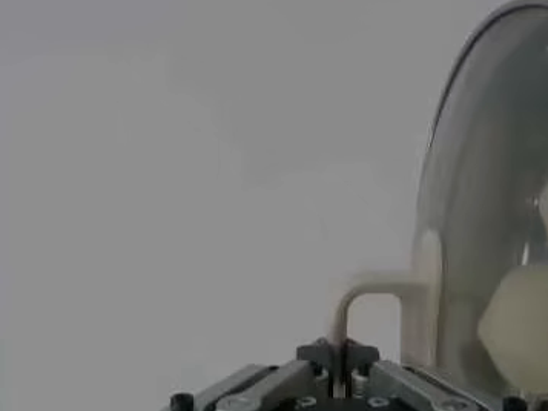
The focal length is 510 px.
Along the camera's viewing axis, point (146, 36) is 51.3 centimeters out.
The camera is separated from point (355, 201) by 49.6 centimeters.
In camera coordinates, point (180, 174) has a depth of 50.9 centimeters.
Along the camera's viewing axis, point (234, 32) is 50.7 centimeters out.
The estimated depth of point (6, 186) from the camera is 52.9 centimeters.
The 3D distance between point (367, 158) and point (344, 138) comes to 3.0 centimeters.
